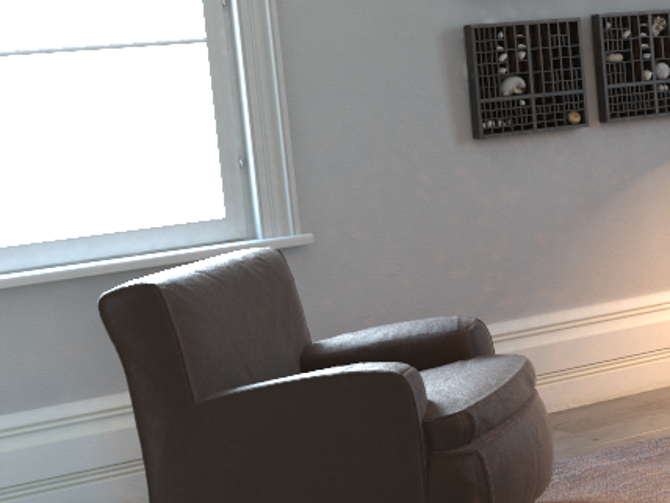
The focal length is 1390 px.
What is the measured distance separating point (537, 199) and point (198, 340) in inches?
81.1

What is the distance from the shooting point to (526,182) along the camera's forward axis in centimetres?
510

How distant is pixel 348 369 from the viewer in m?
3.26

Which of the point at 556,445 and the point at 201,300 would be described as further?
the point at 556,445

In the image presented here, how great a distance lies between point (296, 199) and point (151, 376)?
1456 millimetres

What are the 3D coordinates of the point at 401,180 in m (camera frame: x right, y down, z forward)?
(0.23, -0.25, 4.91)

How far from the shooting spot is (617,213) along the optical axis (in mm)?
5255

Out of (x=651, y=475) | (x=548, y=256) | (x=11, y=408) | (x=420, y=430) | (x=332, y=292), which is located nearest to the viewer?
(x=420, y=430)

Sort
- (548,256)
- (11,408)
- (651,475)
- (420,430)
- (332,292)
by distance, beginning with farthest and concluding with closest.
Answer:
(548,256)
(332,292)
(11,408)
(651,475)
(420,430)

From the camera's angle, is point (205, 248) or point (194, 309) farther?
point (205, 248)

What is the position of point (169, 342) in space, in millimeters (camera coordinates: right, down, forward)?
(-382, 209, 3363)

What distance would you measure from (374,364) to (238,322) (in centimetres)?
49

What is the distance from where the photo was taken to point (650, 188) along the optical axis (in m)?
5.31

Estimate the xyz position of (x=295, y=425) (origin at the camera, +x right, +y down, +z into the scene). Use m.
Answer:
(-0.09, 0.40, 3.27)

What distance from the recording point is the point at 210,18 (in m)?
4.68

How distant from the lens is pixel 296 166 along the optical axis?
15.7 ft

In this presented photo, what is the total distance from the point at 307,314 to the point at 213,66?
89cm

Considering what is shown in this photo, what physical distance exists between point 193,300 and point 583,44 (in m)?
2.33

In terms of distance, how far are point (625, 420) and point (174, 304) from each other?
205 cm

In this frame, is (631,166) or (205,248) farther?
(631,166)

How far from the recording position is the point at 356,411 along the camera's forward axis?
3.22 meters

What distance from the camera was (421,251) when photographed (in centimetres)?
495

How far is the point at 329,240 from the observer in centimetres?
482
